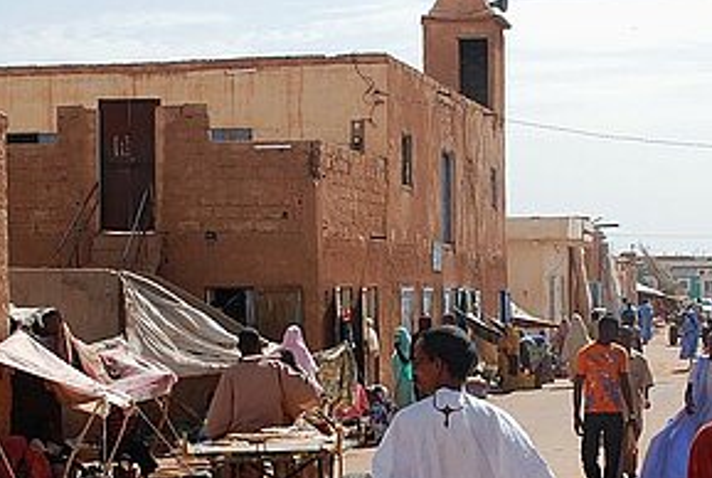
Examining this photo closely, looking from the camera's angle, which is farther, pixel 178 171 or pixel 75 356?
pixel 178 171

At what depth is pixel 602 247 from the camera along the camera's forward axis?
70545mm

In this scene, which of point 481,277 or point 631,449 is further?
point 481,277

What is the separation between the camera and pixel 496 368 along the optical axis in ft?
119

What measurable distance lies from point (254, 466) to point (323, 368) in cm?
1168

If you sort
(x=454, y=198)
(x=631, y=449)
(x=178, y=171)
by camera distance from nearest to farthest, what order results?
(x=631, y=449) < (x=178, y=171) < (x=454, y=198)

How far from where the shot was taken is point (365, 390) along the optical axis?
2461 centimetres

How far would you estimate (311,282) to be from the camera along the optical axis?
82.4 ft

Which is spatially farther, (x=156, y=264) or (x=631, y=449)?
(x=156, y=264)

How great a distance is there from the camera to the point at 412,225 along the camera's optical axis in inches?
1273

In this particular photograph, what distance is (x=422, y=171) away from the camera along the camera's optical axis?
3343 centimetres

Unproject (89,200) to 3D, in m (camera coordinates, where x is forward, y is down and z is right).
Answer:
(25.25, -0.56, -4.00)

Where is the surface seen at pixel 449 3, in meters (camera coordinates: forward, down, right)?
(42.96, -6.05, 2.43)

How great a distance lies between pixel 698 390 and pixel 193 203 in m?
11.9

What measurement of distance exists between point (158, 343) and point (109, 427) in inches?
65.5

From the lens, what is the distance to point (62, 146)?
25.4 metres

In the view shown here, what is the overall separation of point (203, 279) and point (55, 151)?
2.97 m

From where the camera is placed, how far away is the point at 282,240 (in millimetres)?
25060

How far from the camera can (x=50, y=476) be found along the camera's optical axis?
16848mm

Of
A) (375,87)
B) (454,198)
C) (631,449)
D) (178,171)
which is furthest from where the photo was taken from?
(454,198)

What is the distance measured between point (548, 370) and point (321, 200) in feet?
47.2

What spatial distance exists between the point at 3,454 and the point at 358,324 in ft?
39.1

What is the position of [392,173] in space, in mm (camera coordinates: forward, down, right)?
(30698, -1202, 691)
